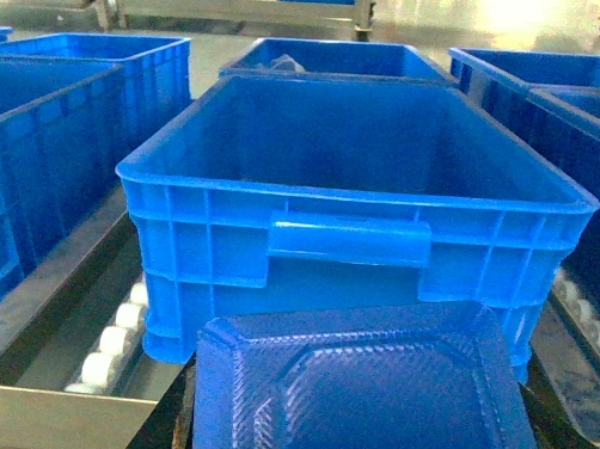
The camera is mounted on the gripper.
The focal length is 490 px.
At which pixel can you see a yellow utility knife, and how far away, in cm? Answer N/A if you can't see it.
N/A
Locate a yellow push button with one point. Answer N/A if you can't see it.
N/A
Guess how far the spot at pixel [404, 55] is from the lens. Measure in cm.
Looking through the camera, the spot at pixel [404, 55] is about 106.9 centimetres away.
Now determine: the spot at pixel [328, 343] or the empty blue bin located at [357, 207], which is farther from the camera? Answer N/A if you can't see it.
Depth comparison of the spot at pixel [328, 343] and the empty blue bin located at [357, 207]: the farther is the empty blue bin located at [357, 207].
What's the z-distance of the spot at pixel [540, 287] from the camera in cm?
Along the camera's viewing axis, the spot at pixel [540, 287] is 33.7 centimetres out.
